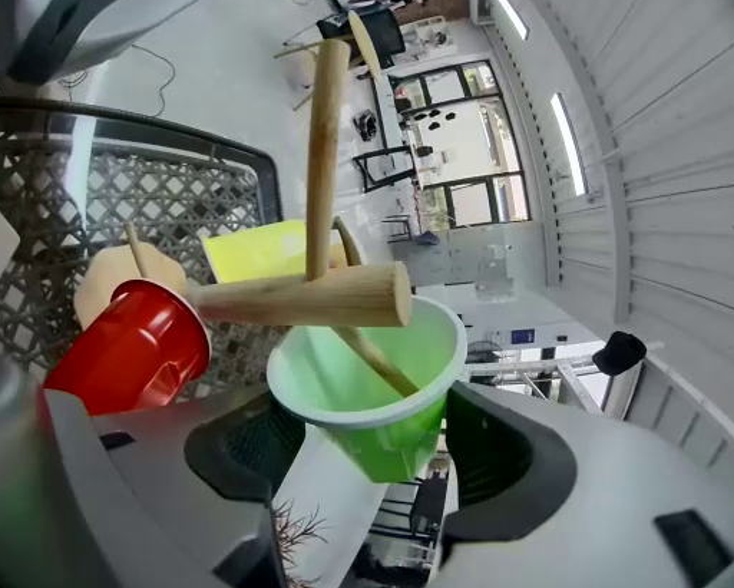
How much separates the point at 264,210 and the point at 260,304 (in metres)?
0.42

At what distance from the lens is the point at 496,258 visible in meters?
3.39

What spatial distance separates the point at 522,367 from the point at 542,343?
161.71 inches

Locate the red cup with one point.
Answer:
(125,343)

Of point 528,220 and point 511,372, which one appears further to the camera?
point 528,220

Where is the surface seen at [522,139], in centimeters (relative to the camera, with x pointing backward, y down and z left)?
(-285.3, -276.9, -283.9)

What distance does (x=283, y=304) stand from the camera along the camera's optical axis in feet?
0.25

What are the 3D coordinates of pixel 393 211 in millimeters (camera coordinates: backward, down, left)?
(-3834, -1532, -493)

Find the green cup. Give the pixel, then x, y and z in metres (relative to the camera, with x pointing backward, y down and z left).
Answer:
(369,386), at (-0.097, 0.043, -0.001)

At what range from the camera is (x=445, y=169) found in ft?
12.17

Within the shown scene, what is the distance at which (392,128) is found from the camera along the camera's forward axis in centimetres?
361.2

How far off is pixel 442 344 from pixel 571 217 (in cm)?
415.9

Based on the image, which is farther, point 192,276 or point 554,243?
point 554,243

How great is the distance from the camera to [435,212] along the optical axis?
3.91 meters

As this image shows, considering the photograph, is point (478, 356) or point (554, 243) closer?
point (554, 243)

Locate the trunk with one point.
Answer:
(323, 157)

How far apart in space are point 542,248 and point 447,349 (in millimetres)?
4468

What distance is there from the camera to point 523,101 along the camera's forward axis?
239.6cm

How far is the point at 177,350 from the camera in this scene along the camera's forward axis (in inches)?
3.62

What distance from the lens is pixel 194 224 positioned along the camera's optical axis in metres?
0.29
